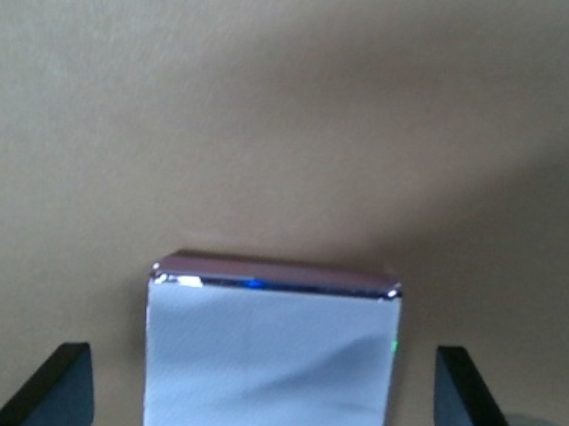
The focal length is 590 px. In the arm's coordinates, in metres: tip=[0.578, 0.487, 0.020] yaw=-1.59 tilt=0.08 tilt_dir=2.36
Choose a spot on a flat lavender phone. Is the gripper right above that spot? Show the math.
Flat lavender phone: pixel (270, 390)
Going straight down, the gripper lands at: (272, 352)
Error right in the picture ≈ -0.001 m
Error up in the picture ≈ -0.013 m
Picture right, in the arm's axes = (cos(yaw), sin(yaw)) = (cos(-1.59), sin(-1.59)) = (-0.019, -1.000)
Picture up, in the arm's axes = (-sin(yaw), cos(yaw)) = (1.000, -0.019)
Move = error right · picture right + error up · picture up = -0.001 · (-0.019, -1.000) + (-0.013) · (1.000, -0.019) = (-0.013, 0.001) m
Goal = tip + move = (0.578, 0.487) + (-0.013, 0.001) = (0.565, 0.488) m
Length of the move = √((-0.013)² + 0.001²) = 0.013 m
Lined up (within 0.02 m)? 0.013 < 0.02, so yes
